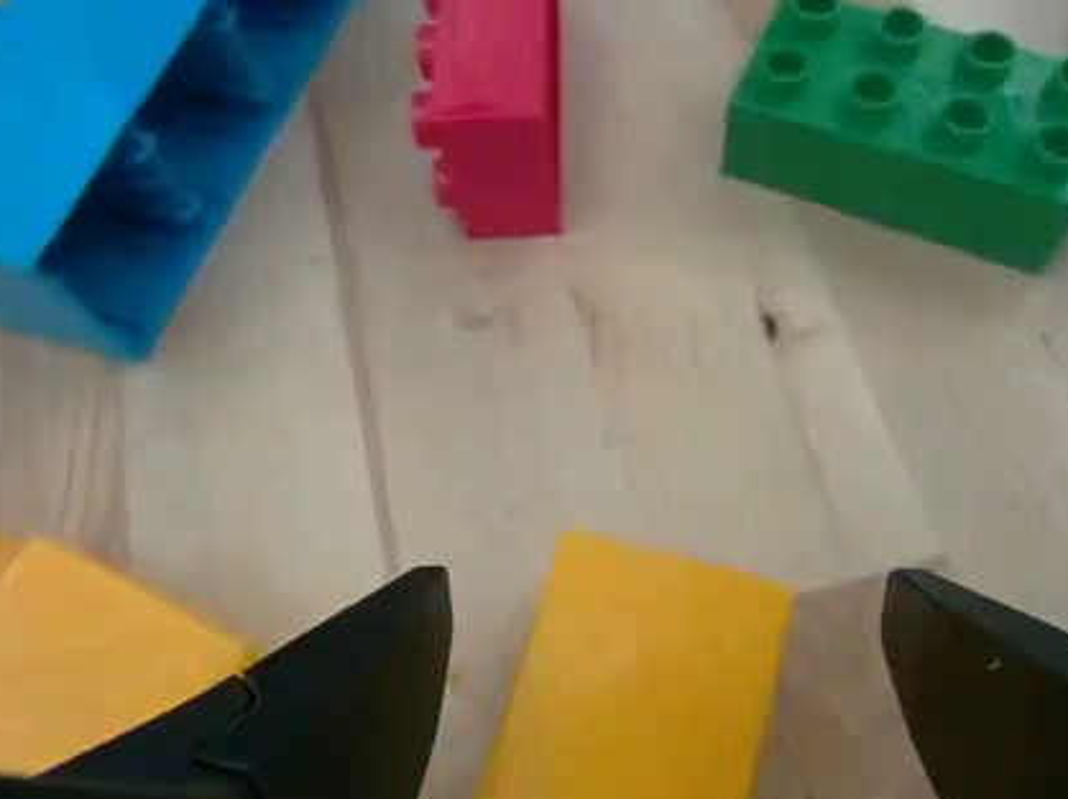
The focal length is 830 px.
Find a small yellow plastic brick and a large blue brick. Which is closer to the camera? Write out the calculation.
Small yellow plastic brick: pixel (622, 769), depth: about 10.1 cm
Large blue brick: pixel (47, 195), depth: about 13.8 cm
Compare the depths: 10.1 < 13.8
Closer to the camera: small yellow plastic brick
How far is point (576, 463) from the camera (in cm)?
14.8
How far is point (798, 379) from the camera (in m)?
0.152
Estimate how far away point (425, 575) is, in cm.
10.2
